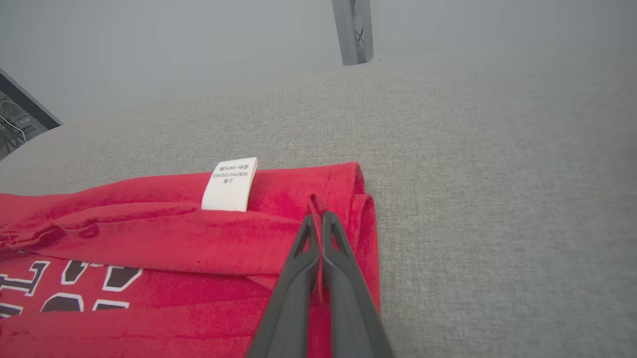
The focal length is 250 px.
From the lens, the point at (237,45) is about 560 mm away.
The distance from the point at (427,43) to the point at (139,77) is 730 mm.
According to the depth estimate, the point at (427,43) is 506 mm from the camera.
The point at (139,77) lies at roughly 652 mm from the camera.
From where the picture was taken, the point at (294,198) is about 130 mm away.
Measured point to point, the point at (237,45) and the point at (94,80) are 463 mm apart.
